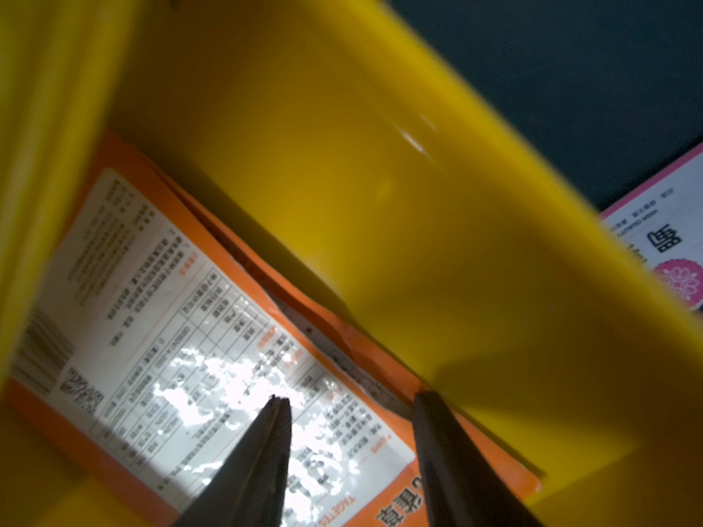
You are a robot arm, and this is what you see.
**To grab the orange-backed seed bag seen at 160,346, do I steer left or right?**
Looks like left.

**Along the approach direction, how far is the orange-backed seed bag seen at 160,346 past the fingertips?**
Approximately 2.0 centimetres.

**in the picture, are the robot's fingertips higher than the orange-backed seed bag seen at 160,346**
No.

